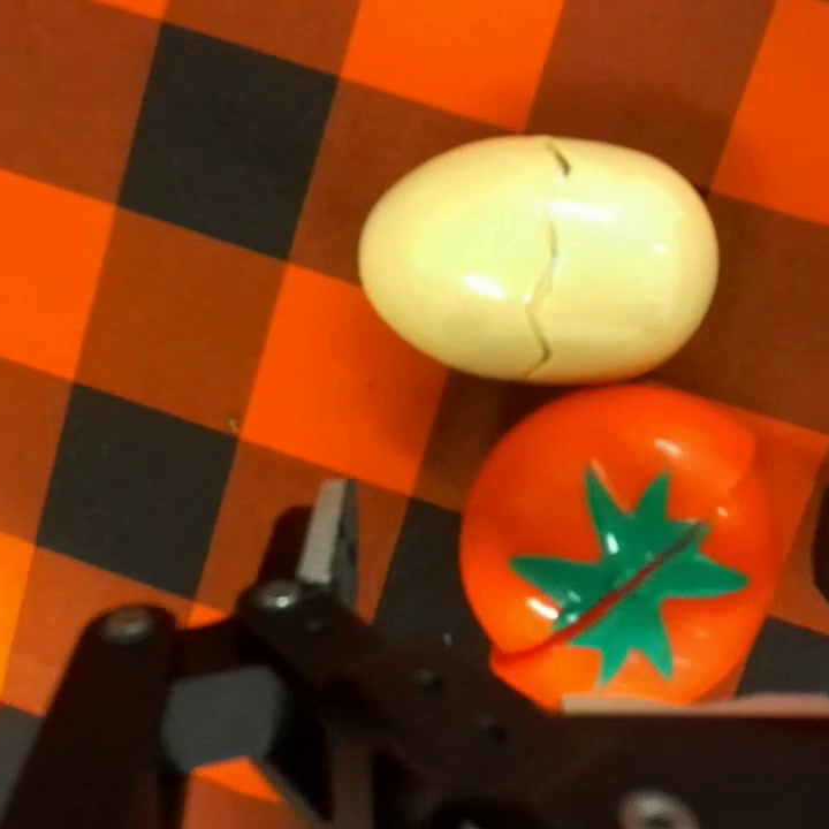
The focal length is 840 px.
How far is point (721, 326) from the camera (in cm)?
17.5
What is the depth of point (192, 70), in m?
0.18
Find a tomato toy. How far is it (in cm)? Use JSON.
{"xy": [621, 546], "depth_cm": 14.4}
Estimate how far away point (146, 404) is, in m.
0.19
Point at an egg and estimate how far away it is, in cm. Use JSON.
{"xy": [540, 259], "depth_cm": 14.0}
